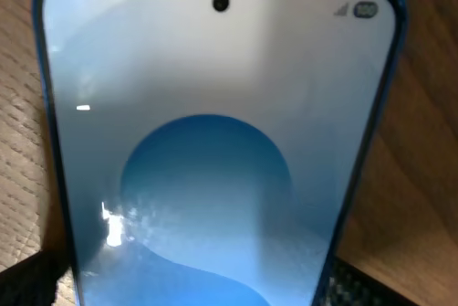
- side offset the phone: Right: 7 millimeters.
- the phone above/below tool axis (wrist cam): Up: 57 millimeters.
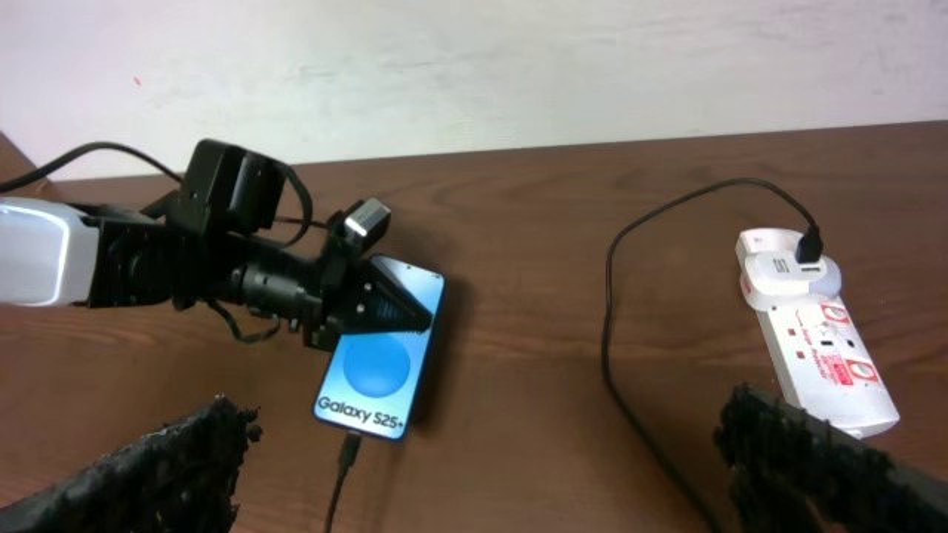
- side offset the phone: Left: 80 millimeters.
